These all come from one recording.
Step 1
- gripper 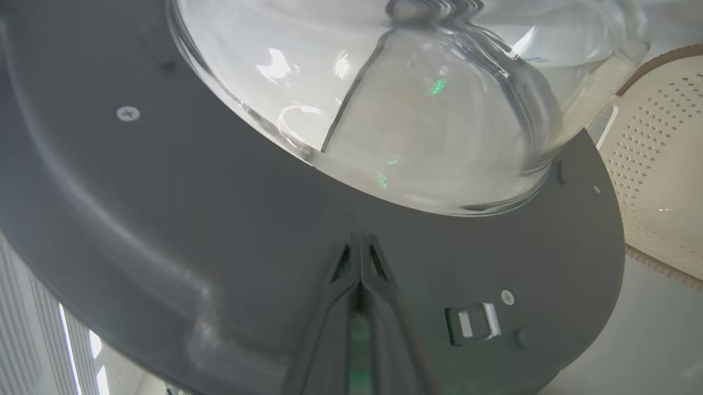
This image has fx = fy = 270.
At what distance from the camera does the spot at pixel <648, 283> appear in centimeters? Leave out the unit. 40.9
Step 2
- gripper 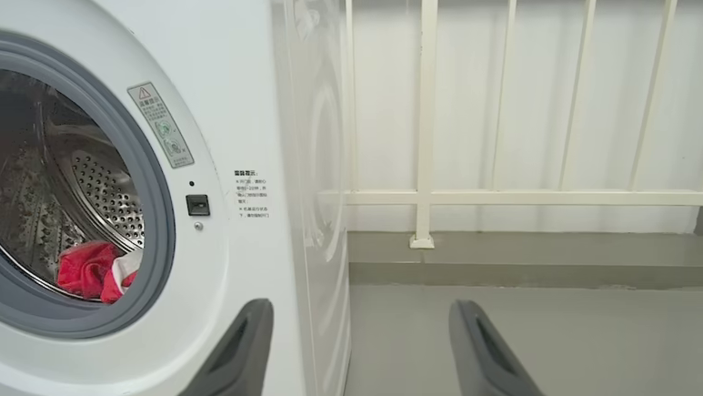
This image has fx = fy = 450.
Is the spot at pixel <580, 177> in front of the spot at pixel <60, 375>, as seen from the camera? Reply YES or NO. NO.
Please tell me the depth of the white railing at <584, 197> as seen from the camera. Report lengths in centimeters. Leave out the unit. 137.3
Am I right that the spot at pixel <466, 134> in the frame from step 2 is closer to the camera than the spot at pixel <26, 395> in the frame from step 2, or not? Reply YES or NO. NO.
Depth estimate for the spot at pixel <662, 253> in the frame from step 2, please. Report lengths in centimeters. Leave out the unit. 131.6
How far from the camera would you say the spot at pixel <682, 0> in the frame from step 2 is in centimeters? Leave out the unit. 128.0
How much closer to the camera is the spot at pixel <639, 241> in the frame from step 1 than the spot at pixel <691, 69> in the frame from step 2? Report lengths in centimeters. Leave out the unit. 88.1
